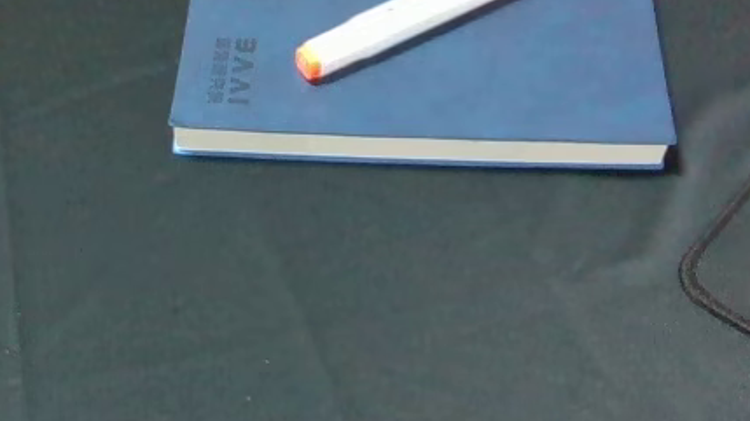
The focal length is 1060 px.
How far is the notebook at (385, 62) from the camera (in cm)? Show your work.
Actual span ≈ 20.6 cm
Endpoints: (180, 62), (663, 62)
Span in the image = 663 - 180 = 483 px
Distance from the camera = focal length · actual span / span in the image = 1060 · 20.6 / 483 = 45.2 cm
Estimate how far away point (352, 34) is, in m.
0.453
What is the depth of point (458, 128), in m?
0.434
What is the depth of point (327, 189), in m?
0.447
